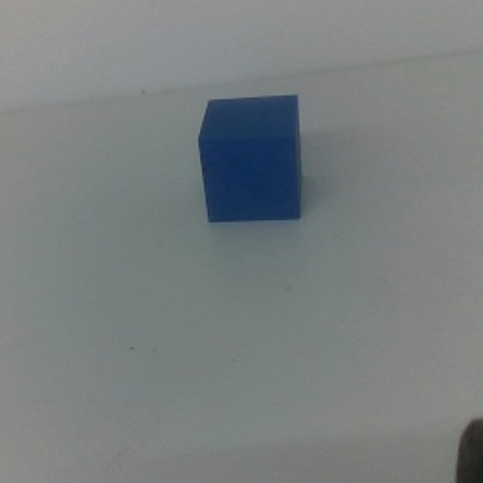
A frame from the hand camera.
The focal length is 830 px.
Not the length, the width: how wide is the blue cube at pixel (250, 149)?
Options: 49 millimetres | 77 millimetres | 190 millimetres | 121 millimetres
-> 49 millimetres
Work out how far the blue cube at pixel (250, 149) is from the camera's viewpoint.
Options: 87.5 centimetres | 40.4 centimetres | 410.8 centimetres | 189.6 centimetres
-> 40.4 centimetres
